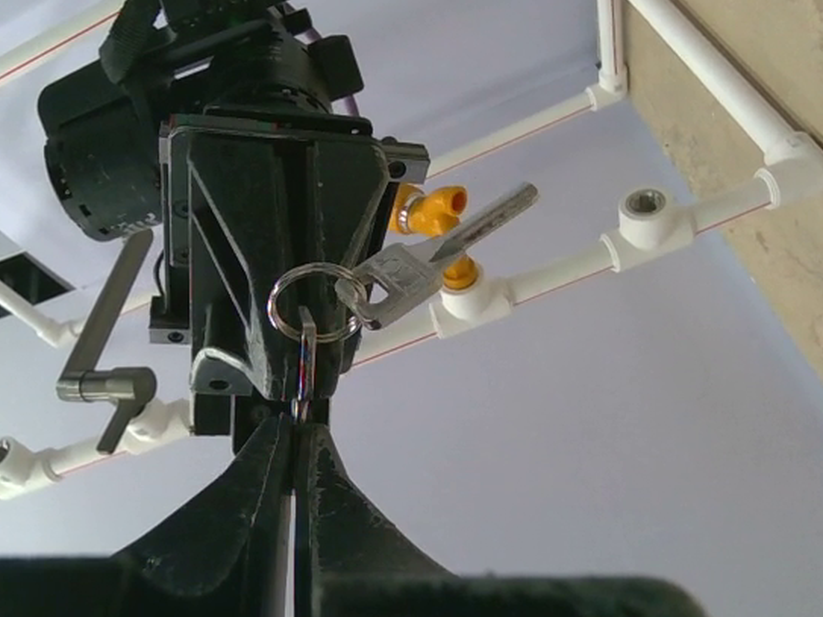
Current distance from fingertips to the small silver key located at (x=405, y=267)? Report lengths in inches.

1.9 inches.

